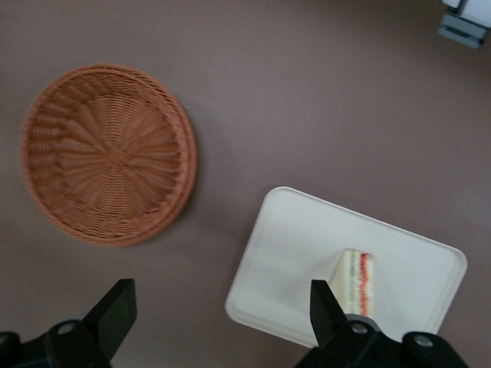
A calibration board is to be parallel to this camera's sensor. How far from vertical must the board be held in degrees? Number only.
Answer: 85
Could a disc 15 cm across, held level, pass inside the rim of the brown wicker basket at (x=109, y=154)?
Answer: Yes.
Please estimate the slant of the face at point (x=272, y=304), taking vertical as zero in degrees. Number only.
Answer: 89
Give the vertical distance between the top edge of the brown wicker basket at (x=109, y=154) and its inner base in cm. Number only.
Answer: 4
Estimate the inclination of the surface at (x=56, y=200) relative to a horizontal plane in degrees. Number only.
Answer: 54
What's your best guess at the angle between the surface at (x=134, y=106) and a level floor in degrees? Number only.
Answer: 4
